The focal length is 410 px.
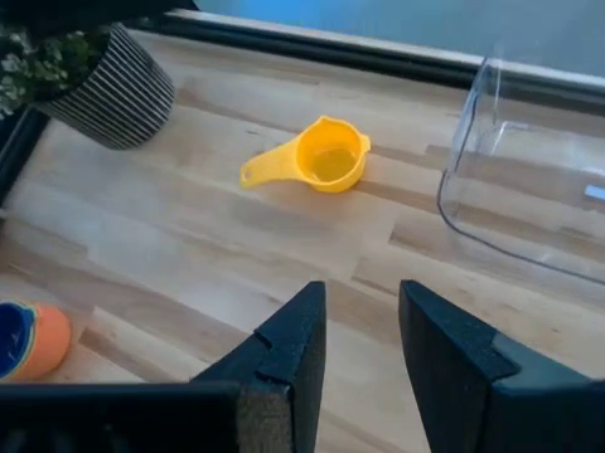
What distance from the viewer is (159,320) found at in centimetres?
45.4

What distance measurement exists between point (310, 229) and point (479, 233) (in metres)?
0.168

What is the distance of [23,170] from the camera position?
58.6 cm

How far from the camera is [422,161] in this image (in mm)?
415

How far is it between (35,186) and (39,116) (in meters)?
0.104

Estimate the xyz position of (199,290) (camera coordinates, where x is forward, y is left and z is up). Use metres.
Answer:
(0.450, 0.111, -0.069)

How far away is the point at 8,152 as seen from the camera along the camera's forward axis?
58.2 centimetres

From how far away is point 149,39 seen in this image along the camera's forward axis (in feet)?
1.932

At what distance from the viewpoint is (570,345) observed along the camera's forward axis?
0.329 metres

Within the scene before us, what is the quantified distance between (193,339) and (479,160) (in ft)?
1.137

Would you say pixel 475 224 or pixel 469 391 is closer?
pixel 469 391

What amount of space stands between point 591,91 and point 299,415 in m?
0.440

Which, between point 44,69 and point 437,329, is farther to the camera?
point 44,69

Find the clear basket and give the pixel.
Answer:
[572, 215]

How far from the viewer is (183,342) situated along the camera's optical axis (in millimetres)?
438

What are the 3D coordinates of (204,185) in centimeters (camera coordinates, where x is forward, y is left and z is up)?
(48.8, 11.4, 4.8)

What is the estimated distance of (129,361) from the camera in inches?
17.74

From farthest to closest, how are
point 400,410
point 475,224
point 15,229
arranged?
point 15,229, point 475,224, point 400,410
